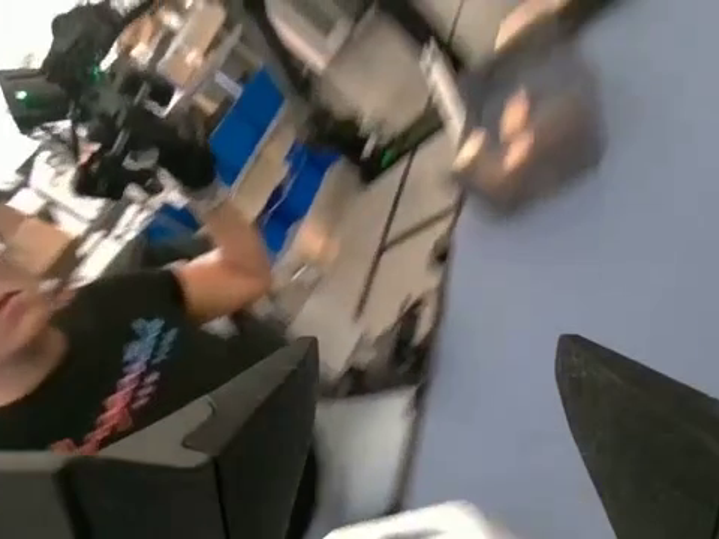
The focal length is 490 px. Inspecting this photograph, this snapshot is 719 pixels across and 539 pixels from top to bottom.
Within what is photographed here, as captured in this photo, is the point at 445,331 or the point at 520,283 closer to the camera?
the point at 520,283

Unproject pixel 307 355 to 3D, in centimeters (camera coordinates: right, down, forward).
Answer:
(-1.0, 1.6, 9.3)

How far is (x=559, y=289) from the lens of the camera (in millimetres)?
364

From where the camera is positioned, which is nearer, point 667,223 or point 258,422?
point 258,422

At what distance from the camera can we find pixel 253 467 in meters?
0.070

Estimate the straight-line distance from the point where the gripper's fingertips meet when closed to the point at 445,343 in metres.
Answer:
0.349

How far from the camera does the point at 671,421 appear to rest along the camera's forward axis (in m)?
0.065

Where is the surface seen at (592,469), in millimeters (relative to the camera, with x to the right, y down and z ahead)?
(43, 37, 87)

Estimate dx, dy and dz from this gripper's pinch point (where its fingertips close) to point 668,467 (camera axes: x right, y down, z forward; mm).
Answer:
(27, 9, -43)

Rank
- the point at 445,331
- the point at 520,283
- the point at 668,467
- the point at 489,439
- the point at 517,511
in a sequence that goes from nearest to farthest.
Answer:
the point at 668,467 → the point at 517,511 → the point at 489,439 → the point at 520,283 → the point at 445,331

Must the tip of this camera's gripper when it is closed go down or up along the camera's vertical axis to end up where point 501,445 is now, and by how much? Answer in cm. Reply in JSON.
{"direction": "down", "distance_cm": 10.4}

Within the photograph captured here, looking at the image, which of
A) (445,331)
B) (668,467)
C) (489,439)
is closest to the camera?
(668,467)

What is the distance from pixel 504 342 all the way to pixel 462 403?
0.197ft

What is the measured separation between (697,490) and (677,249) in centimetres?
28.8

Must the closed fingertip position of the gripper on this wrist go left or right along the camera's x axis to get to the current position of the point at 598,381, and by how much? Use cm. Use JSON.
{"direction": "right", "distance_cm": 2.6}

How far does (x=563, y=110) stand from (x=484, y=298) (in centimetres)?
17.3

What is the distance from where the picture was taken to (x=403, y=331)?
0.435 metres

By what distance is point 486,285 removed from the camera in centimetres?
44.6

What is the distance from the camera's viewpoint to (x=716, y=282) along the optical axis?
263 millimetres

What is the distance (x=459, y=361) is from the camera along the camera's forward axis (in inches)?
16.38

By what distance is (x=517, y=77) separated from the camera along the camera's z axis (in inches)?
21.23

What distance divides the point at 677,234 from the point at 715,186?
3.9 centimetres

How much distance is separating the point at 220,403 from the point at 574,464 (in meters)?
0.269

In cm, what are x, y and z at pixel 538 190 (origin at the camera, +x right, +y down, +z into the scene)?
(16.3, -7.2, 43.1)

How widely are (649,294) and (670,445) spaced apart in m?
0.270

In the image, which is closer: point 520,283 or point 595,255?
point 595,255

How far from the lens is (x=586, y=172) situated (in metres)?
0.410
